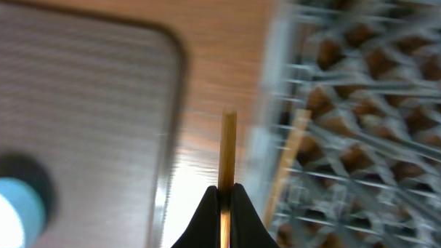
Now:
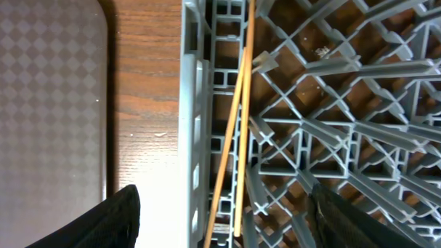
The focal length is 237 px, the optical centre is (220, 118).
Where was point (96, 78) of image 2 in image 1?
[164, 114]
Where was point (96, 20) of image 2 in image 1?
[172, 65]
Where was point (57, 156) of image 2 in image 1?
[118, 175]
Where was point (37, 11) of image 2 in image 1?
[122, 50]
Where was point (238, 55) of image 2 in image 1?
[295, 114]
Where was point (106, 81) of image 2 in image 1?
[172, 118]
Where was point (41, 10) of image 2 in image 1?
[125, 50]
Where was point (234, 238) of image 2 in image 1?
out of view
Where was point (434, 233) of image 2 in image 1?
out of view
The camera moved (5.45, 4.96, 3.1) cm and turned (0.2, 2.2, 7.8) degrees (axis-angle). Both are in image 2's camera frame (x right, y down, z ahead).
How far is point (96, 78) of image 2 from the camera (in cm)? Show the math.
Same point in image 1: (164, 114)
Lens distortion: small
Without the rotation = (164, 114) rotated by (-0.2, -2.2, -7.8) degrees = (154, 123)
Parallax in x = 154 − 96 = 58 px
Pixels from centre = 154 − 220 = -66 px
Depth = (focal length × move right − pixels from centre × move ahead) ÷ parallax = (237 × 5.45 − (-66) × 3.1) ÷ 58 = (1291.65 − (-204.6)) ÷ 58 = 1496.25 ÷ 58 = 25.8 cm
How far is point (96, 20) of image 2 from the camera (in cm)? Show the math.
Same point in image 1: (172, 65)
Lens distortion: small
Without the rotation = (172, 65) rotated by (-0.2, -2.2, -7.8) degrees = (156, 73)
Parallax in x = 156 − 96 = 60 px
Pixels from centre = 156 − 220 = -64 px
Depth = (focal length × move right − pixels from centre × move ahead) ÷ parallax = (237 × 5.45 − (-64) × 3.1) ÷ 60 = (1291.65 − (-198.4)) ÷ 60 = 1490.05 ÷ 60 = 24.8 cm
